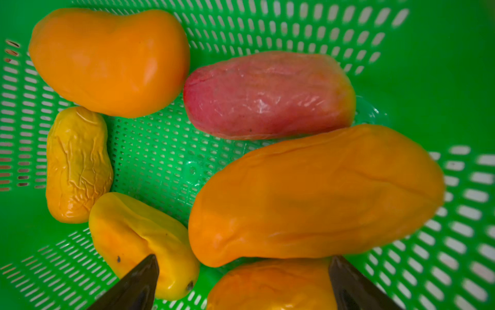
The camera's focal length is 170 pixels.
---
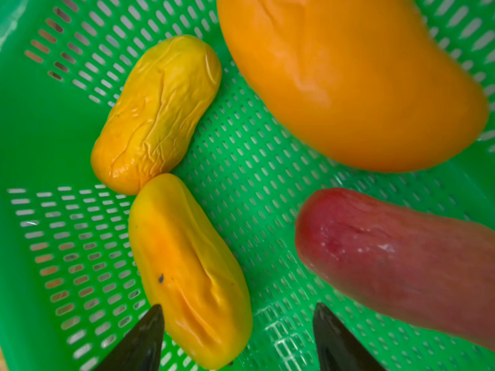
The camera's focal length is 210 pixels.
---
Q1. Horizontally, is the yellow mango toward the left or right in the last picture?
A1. left

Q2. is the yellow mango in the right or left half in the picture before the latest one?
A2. left

